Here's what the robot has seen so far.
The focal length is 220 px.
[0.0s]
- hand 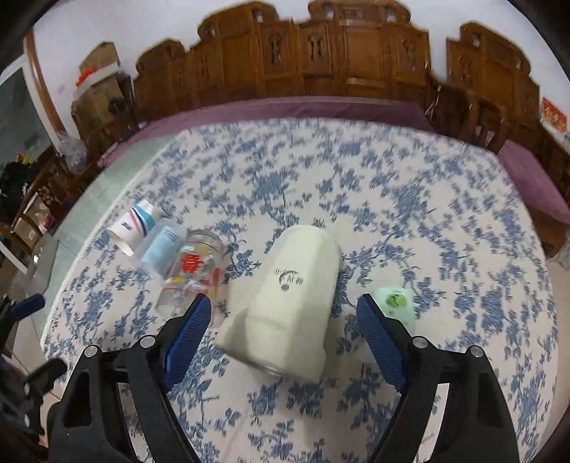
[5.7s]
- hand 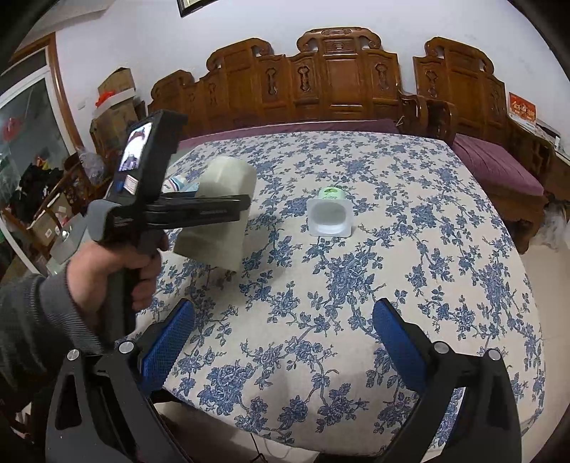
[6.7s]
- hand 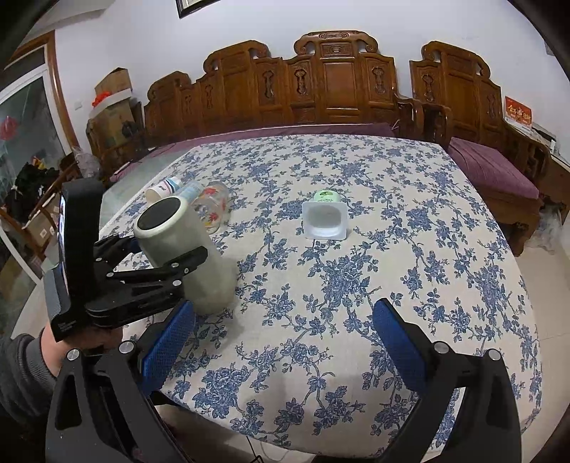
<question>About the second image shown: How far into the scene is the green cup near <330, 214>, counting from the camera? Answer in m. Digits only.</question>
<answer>0.303</answer>
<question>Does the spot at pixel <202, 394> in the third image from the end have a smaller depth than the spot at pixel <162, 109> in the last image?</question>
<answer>Yes</answer>
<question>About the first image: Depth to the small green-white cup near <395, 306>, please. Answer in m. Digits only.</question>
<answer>0.165</answer>
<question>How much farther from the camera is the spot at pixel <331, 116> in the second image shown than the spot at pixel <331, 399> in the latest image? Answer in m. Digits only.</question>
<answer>1.014</answer>
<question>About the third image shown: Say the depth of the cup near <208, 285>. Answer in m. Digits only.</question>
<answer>0.237</answer>
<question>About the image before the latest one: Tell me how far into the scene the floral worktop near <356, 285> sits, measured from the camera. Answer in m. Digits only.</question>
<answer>0.255</answer>
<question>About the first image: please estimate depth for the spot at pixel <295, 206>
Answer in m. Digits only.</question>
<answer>0.323</answer>
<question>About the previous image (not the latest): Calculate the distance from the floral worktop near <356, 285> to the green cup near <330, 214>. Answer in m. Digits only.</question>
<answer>0.106</answer>
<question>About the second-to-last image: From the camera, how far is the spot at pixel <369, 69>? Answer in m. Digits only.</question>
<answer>0.932</answer>
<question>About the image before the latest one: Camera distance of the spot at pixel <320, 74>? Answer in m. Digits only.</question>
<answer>1.056</answer>
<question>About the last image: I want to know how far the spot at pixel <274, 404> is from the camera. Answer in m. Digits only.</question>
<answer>0.170</answer>
